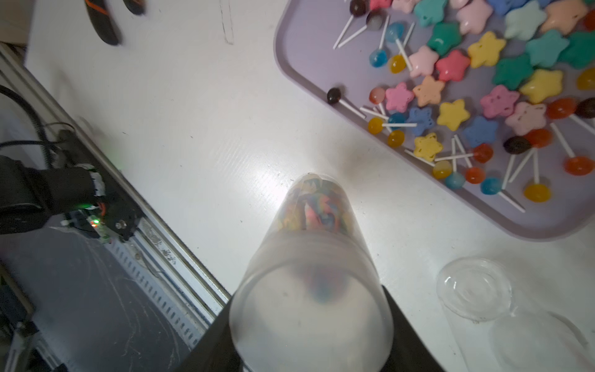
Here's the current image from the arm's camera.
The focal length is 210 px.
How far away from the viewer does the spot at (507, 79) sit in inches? 6.3
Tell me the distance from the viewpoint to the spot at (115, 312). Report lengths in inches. 14.6
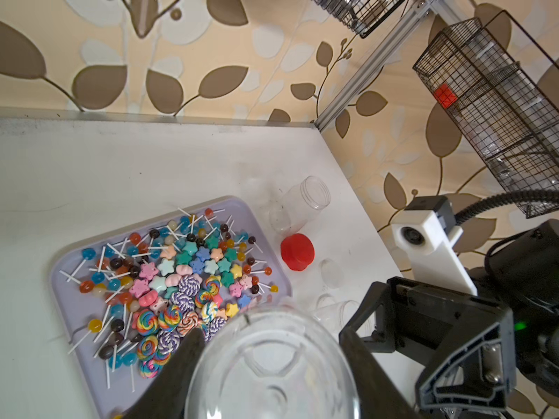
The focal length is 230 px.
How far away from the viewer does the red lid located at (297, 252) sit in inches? 18.7
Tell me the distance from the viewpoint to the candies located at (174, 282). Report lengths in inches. 13.2
